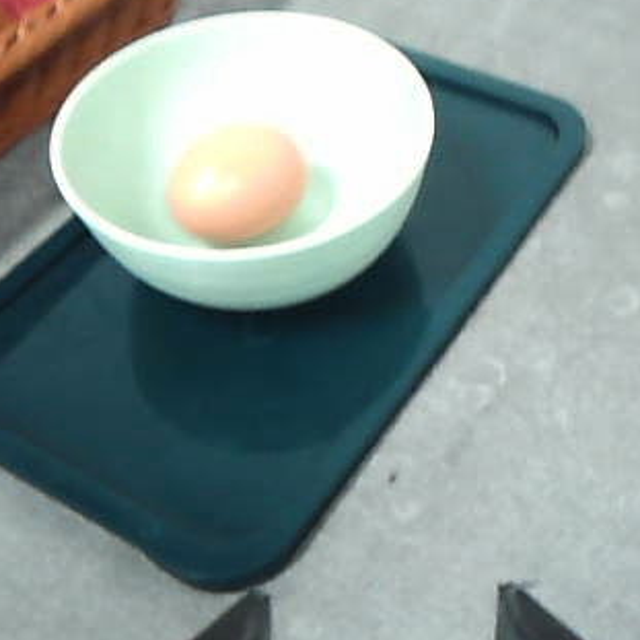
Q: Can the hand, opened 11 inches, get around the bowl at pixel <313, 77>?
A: Yes.
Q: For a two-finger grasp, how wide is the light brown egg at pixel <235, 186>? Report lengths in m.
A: 0.054 metres.
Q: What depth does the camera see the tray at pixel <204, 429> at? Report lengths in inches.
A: 12.8 inches.
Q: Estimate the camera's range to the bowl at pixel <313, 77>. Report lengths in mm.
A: 370 millimetres.
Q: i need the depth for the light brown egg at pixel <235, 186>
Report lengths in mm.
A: 344 millimetres.
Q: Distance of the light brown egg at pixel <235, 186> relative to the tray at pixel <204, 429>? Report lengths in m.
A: 0.092 metres.
